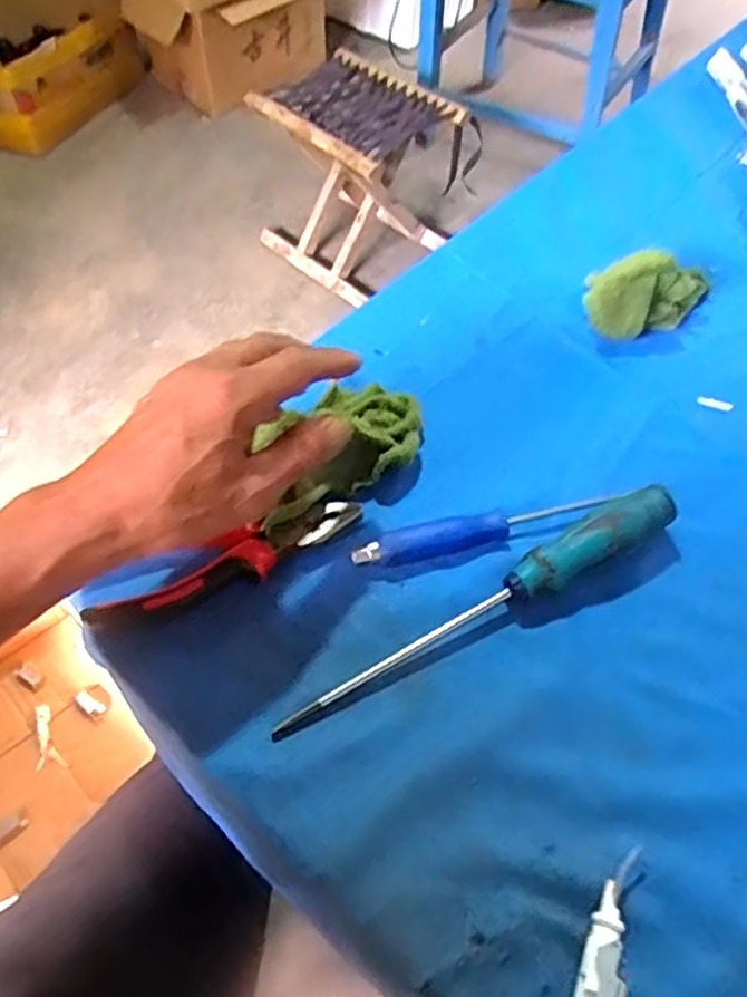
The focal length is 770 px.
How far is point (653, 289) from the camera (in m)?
0.525
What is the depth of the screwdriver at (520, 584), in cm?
41.1
